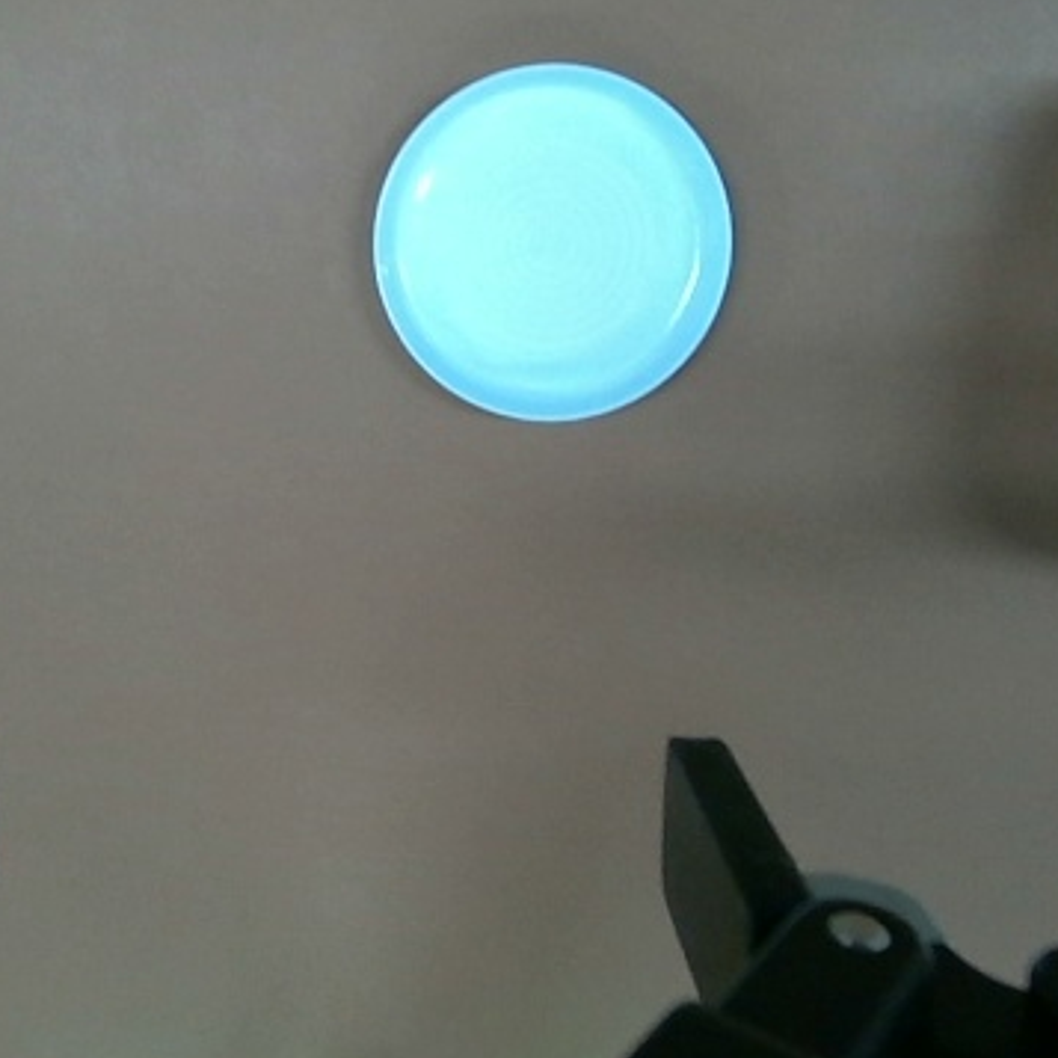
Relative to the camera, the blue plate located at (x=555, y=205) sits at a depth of 24.0in.
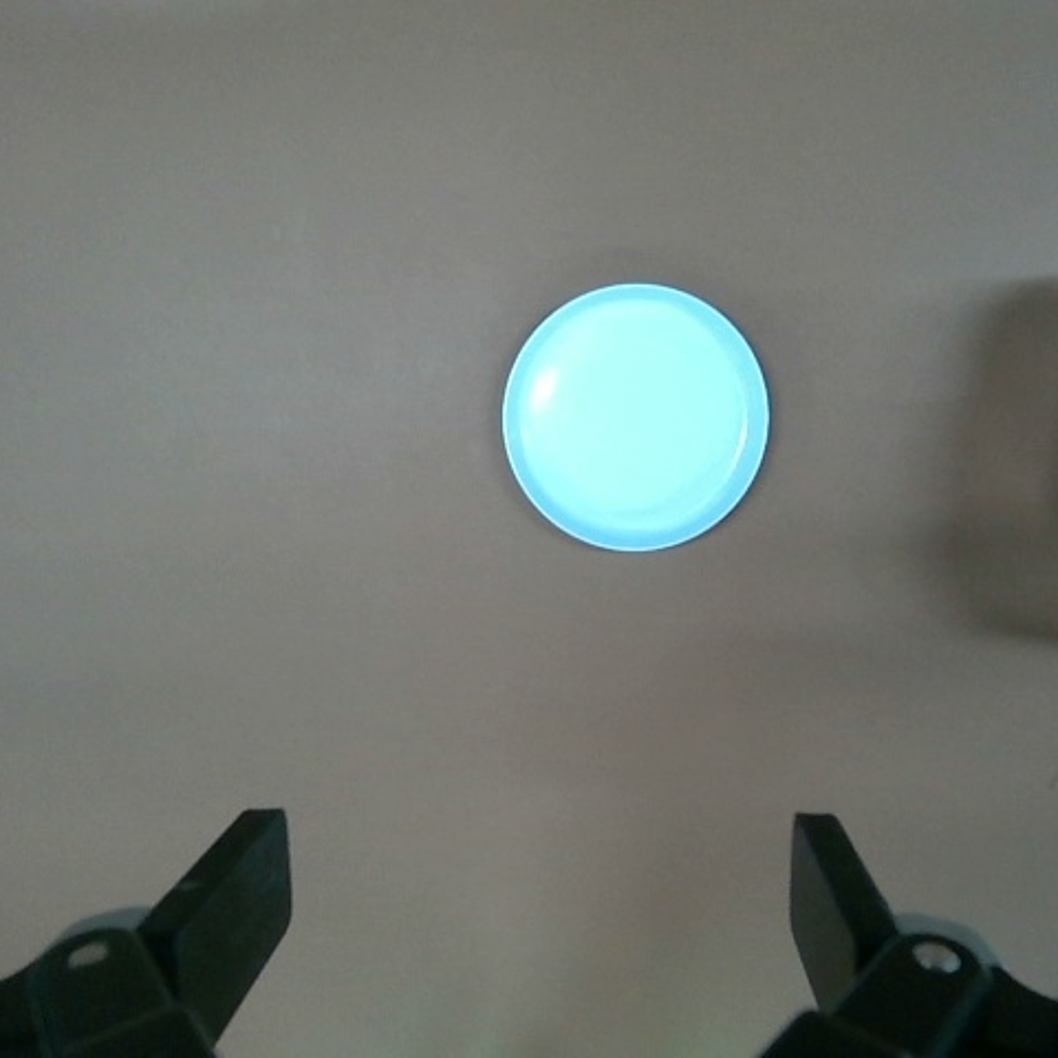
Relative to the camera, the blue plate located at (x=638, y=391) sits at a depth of 23.9in.
